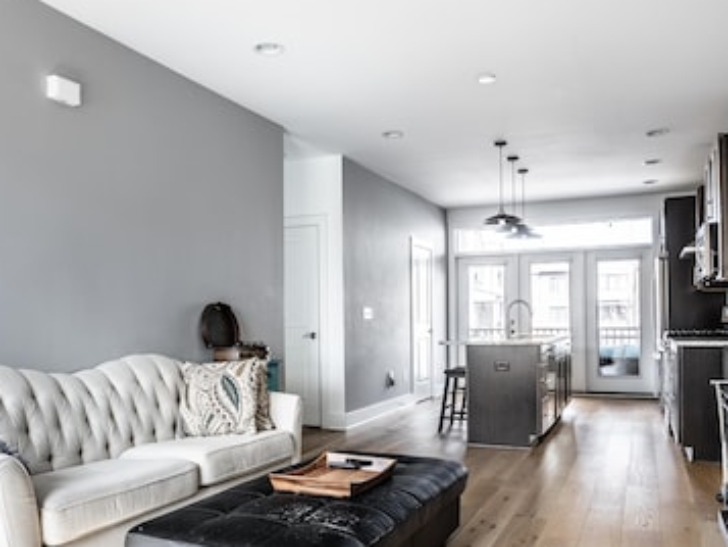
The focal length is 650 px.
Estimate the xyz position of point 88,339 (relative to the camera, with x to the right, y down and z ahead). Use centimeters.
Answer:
(-154, 38, 363)

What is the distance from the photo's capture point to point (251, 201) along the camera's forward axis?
515 cm

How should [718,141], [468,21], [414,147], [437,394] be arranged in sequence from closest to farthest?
[468,21]
[718,141]
[414,147]
[437,394]

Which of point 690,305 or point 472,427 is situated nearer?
point 472,427

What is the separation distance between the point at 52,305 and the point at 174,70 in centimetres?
183

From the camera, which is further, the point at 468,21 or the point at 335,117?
the point at 335,117

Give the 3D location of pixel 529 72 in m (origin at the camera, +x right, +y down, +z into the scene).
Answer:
(1.10, -1.33, 4.47)

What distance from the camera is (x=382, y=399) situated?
286 inches

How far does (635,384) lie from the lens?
340 inches

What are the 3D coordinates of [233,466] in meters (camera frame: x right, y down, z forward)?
(-0.65, 0.97, 3.21)

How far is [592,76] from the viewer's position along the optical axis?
456 centimetres

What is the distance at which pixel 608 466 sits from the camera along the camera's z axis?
4.66 metres

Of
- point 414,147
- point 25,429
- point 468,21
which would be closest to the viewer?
point 25,429

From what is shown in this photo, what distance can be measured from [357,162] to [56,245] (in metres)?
3.89

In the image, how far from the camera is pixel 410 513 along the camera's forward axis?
8.07 feet

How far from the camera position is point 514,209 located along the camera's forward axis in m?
9.36

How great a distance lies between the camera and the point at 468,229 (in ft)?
31.6

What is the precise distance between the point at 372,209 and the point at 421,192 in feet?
4.84

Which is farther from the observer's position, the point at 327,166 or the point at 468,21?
the point at 327,166

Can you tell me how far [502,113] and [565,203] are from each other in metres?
4.10

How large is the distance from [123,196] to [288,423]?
65.8 inches

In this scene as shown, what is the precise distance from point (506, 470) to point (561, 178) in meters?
4.25

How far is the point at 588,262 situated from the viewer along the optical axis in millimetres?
8908
